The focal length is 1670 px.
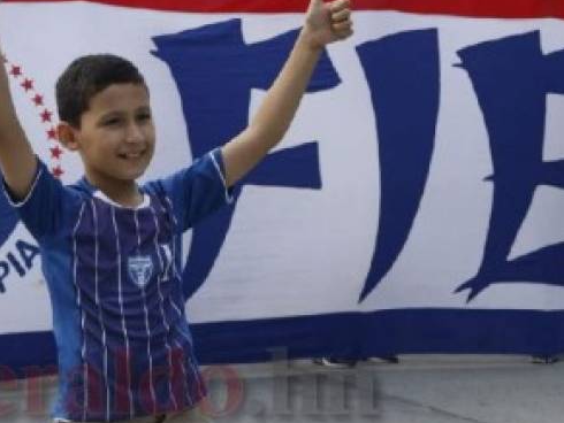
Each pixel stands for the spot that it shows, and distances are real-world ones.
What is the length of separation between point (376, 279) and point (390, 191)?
43 centimetres

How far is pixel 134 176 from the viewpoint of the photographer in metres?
3.74

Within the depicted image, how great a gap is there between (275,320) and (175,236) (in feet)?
13.1

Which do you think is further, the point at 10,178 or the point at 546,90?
the point at 546,90

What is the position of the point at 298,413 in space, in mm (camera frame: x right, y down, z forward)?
(70, 851, 7089)

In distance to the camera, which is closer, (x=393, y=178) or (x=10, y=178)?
(x=10, y=178)

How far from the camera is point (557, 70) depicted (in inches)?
329

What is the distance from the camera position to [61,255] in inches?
147

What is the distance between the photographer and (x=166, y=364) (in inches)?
147

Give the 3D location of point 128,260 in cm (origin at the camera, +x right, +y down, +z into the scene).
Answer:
(-34, 11, 373)

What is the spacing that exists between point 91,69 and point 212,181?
1.41ft

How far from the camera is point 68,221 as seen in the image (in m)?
3.72

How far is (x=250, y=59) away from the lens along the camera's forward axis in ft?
25.6

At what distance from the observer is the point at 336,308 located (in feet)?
26.1

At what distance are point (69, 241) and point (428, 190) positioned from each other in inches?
179

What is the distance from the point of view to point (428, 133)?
8.11m

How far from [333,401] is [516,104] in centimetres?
187

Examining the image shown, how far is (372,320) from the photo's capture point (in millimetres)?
8055

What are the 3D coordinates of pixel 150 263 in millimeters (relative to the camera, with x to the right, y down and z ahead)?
(-296, 118, 3757)

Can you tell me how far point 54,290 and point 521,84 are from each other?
4.89 metres
